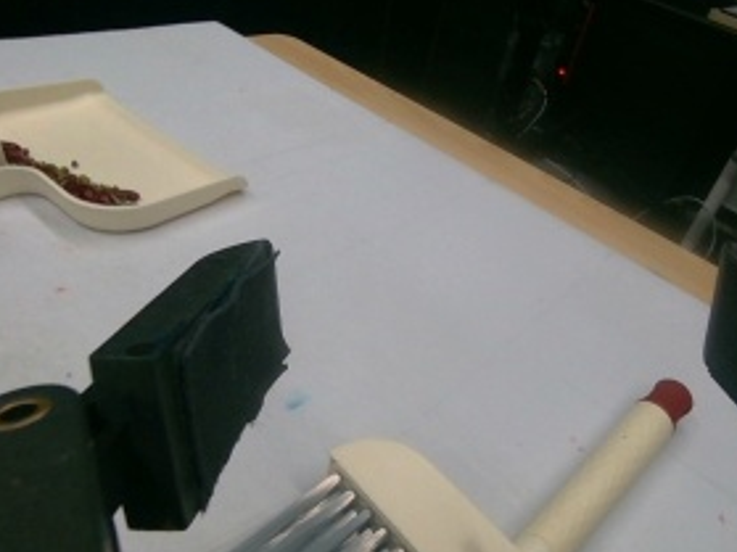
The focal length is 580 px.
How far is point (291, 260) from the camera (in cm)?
34.9
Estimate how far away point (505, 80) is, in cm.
180.9
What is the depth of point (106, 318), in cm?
28.3
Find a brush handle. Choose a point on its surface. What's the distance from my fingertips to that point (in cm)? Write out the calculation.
Where the fingertips would meet: pixel (493, 300), depth ≈ 11.2 cm
Brush handle: pixel (558, 529), depth ≈ 22.8 cm
Forward = object depth − fingertip depth = 22.8 − 11.2 = 11.6 cm
Right of the fingertips ≈ 3.6 cm
Down from the fingertips ≈ 10.0 cm
Total distance = √(forward² + right² + down²) = √(11.6² + 3.6² + 10.0²) = 15.7 cm
